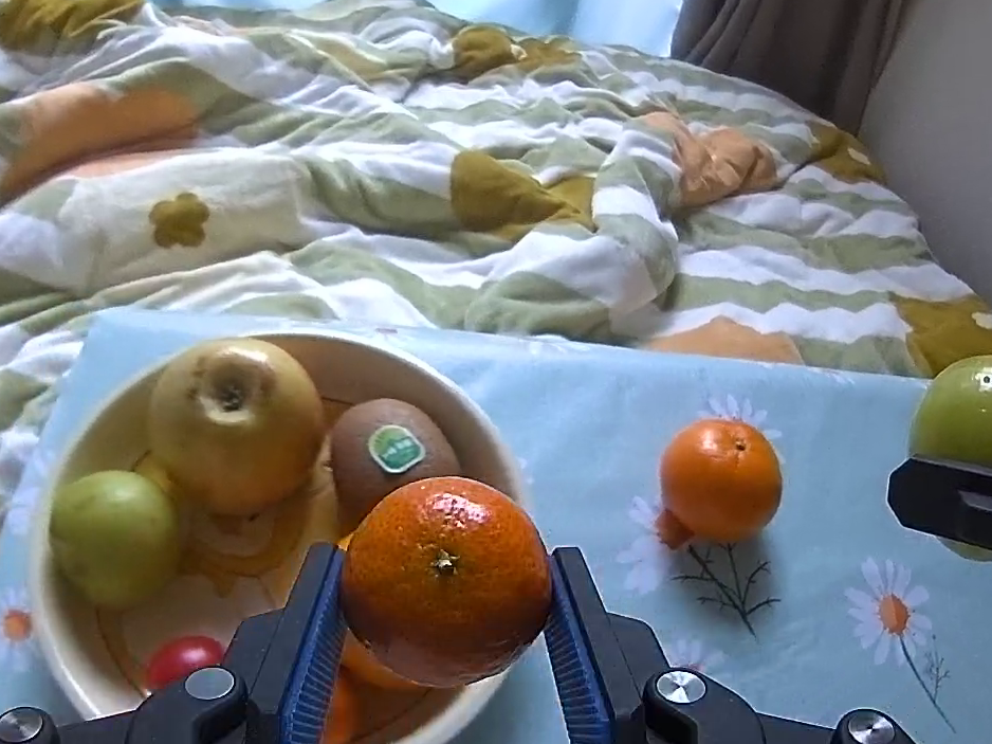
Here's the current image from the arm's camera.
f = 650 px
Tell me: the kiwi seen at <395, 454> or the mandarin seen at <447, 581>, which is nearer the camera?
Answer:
mandarin
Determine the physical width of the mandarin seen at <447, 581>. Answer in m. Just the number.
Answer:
0.035
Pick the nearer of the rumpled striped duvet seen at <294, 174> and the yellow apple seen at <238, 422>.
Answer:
yellow apple
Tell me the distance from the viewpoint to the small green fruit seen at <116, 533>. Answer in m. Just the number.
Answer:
0.206
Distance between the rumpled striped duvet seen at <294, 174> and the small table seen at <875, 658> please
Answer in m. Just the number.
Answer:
0.671
